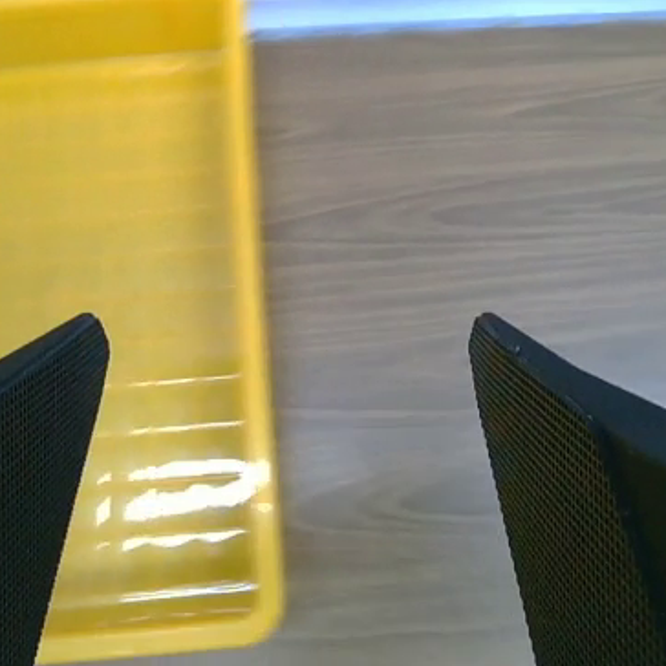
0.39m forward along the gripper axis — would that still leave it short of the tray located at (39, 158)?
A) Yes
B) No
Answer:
B
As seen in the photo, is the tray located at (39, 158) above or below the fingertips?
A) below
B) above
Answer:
B
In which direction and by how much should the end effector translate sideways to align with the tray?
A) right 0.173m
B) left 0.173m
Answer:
B
